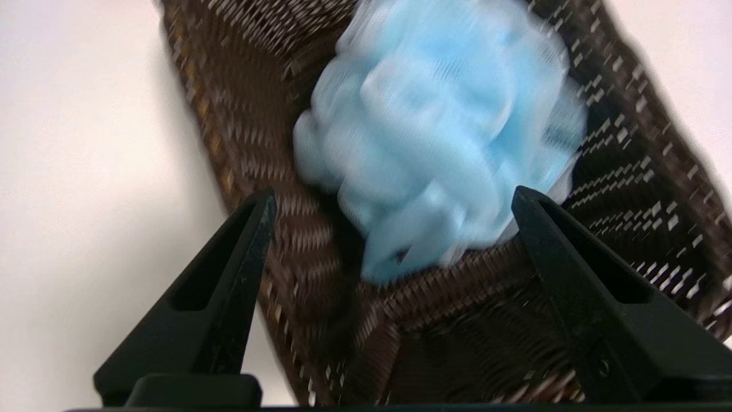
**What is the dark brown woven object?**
A basket

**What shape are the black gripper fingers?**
They are long and angular, narrowing toward their tips.

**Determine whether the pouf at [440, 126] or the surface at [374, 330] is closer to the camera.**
The pouf at [440, 126].

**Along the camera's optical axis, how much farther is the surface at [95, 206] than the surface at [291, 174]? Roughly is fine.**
0.08 metres.

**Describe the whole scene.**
A light blue mesh bath pouf sits inside a dark brown woven basket on a white surface. Two black gripper fingers reach in from the bottom of the view, one on each side.

